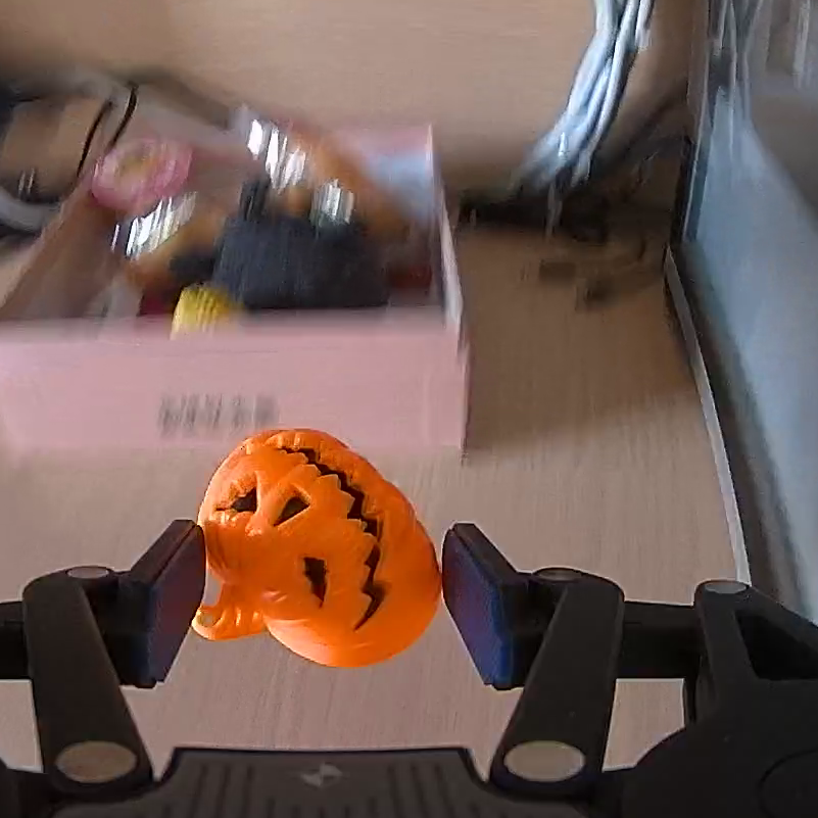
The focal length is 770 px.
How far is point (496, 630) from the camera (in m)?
0.096
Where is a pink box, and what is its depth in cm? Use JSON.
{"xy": [75, 377], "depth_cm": 30.7}
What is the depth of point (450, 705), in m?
0.231
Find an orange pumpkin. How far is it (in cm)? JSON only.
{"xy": [319, 552], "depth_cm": 12.1}
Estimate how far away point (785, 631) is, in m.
0.073
